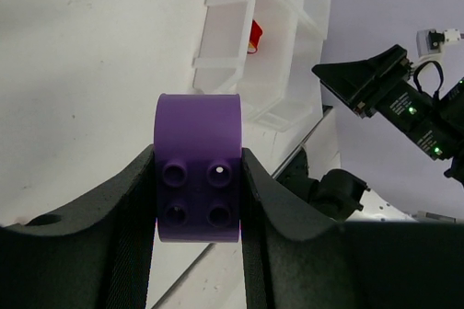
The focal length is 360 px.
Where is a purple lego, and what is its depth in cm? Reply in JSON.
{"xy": [197, 162], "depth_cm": 12.5}
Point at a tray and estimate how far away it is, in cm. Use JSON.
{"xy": [225, 33], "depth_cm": 47.1}
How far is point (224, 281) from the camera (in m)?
0.588
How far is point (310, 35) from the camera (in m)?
0.620
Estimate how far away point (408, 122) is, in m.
0.469
